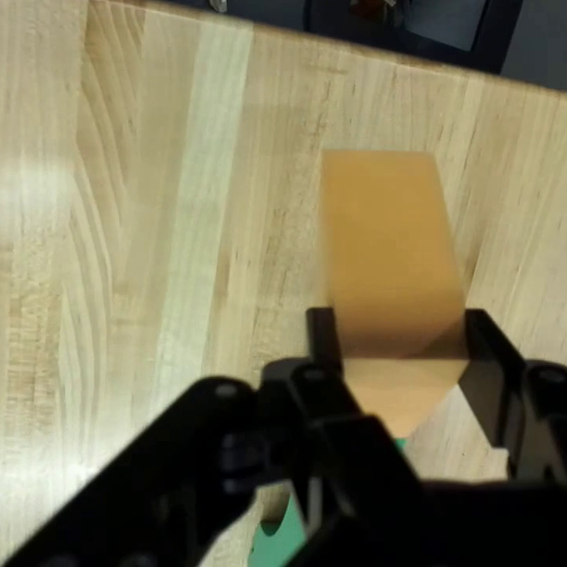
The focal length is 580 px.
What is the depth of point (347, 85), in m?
0.306
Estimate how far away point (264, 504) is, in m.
0.374
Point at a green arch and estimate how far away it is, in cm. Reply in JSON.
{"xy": [276, 542], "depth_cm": 33.7}
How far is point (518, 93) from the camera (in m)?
0.323
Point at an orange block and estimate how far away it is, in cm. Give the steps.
Location: (394, 243)
Opposite edges: (325, 297), (463, 286)
Size in the image = sqrt((463 - 325)^2 + (297 - 286)^2) = 138 px
Physical size ≈ 3.9 cm
Distance from the camera = focal length * physical size / size in the image = 580 * 3.9 / 138 = 16.4 cm
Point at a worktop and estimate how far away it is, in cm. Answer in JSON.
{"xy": [27, 316], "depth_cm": 31.0}
